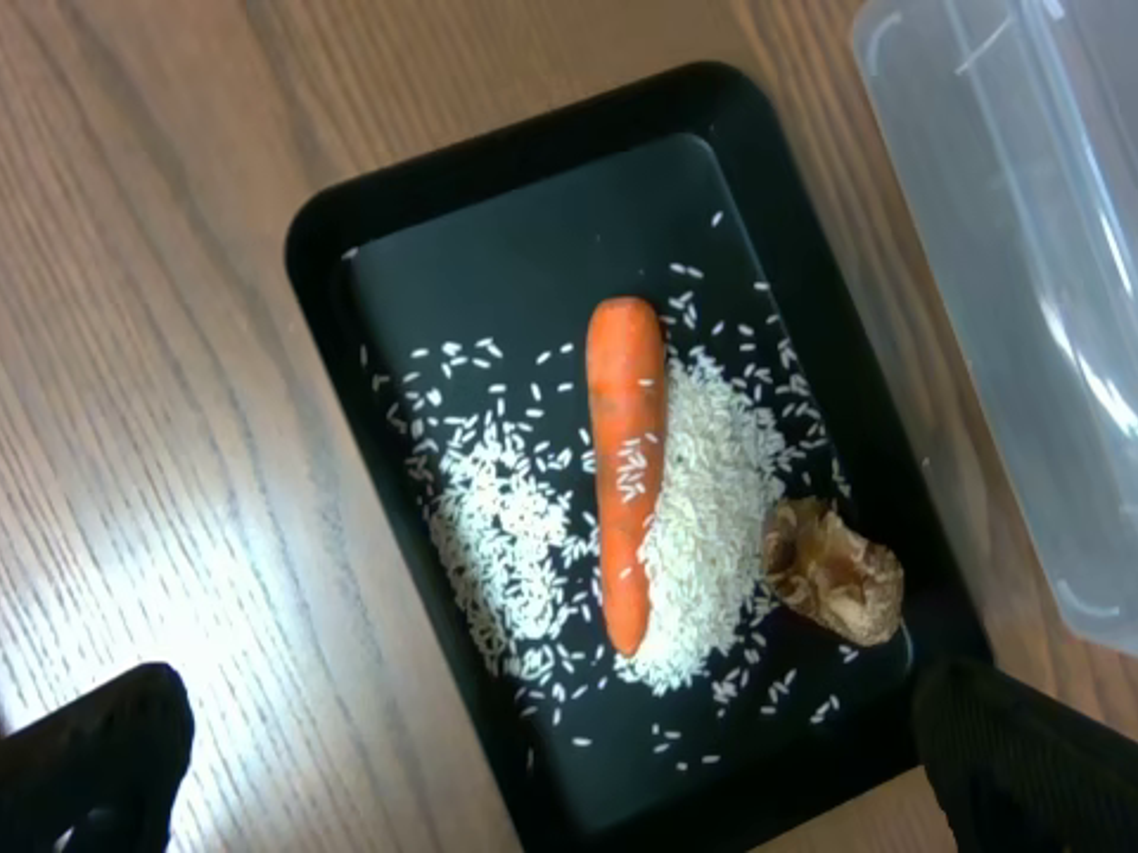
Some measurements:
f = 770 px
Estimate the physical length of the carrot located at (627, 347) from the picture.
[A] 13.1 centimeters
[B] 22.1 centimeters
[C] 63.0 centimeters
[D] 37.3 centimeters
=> A
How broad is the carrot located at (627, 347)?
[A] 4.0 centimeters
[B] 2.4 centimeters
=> B
